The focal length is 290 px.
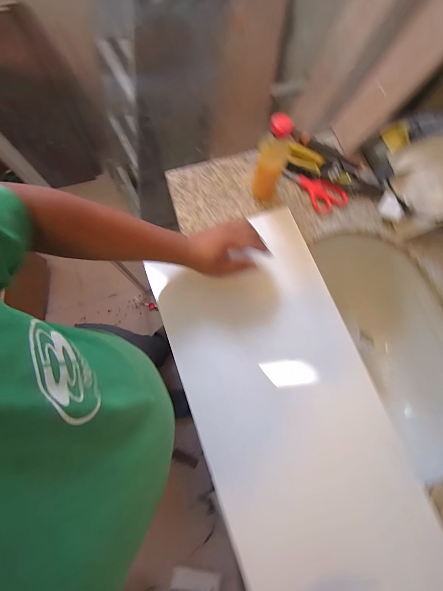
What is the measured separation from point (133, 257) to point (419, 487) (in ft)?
2.003

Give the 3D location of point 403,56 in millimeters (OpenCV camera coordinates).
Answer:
(316, -420, 486)

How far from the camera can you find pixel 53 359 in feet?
0.785

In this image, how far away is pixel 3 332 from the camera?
0.687 ft

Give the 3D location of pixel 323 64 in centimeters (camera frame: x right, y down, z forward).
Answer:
(24.4, -55.8, 66.7)

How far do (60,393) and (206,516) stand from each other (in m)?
1.274

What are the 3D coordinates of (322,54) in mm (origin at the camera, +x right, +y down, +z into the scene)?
(241, -580, 664)

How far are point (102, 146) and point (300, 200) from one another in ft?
3.419

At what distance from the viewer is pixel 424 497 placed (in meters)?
0.496

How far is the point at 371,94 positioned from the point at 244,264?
0.414m

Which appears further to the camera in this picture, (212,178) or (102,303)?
(102,303)

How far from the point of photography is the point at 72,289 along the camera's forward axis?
4.960ft

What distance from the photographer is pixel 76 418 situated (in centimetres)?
23.3

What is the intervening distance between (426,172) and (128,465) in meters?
0.667

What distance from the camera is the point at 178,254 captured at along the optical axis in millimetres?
470

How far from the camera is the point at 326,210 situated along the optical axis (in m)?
0.577

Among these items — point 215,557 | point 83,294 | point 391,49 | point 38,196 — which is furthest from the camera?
point 83,294

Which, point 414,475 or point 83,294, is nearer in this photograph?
point 414,475

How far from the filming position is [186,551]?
3.767 feet

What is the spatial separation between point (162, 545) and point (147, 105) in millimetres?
1516

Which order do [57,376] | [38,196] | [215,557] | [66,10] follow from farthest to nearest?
[215,557]
[66,10]
[38,196]
[57,376]

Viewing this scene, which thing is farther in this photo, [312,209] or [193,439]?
[193,439]

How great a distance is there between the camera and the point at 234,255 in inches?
18.75
